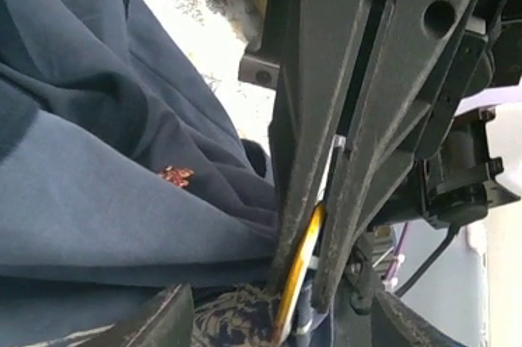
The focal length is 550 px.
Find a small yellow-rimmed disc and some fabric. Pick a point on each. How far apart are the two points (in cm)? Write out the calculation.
Small yellow-rimmed disc: at (309, 241), depth: about 14.1 cm
Fabric: at (129, 192), depth: about 15.9 cm
Offset across the image: about 5.3 cm
Depth offset = 15.9 - 14.1 = 1.8 cm
Total distance = sqrt(offset across the image^2 + depth offset^2) = sqrt(5.3^2 + 1.8^2) = 5.6 cm
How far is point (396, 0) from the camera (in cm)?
13.6
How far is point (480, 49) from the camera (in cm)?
16.5
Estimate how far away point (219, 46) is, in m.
0.38
